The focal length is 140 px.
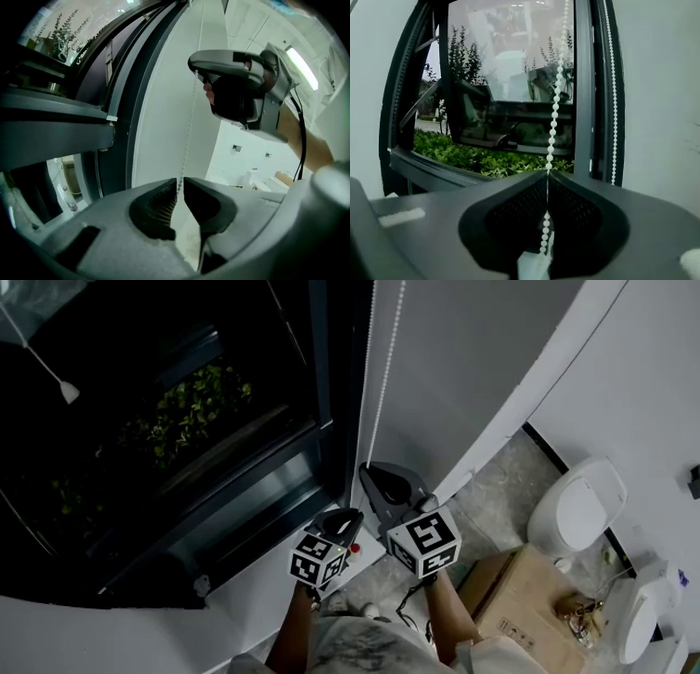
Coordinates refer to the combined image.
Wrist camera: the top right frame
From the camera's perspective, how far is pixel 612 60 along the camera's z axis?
18.6cm

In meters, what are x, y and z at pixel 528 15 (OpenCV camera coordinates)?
(-0.005, -0.454, 0.394)

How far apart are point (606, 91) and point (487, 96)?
1.713 feet

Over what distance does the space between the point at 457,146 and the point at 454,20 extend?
74.2cm

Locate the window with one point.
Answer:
[504,74]

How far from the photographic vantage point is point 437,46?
545mm

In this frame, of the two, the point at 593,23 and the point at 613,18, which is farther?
the point at 593,23

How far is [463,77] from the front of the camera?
59.9 centimetres

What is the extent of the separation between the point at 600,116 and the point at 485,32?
565mm

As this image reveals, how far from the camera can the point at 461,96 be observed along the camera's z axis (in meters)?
0.65

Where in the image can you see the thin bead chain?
(559, 85)

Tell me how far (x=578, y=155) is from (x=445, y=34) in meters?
0.75

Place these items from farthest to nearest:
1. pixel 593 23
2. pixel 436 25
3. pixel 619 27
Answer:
pixel 436 25, pixel 593 23, pixel 619 27

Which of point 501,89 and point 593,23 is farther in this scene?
point 501,89

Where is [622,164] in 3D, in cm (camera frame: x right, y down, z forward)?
(15.7, 4.7, 20.1)

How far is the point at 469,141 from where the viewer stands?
74.5cm

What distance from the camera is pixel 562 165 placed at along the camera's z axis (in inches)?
28.97

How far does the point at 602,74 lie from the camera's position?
0.683ft

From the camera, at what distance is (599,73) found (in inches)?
8.60
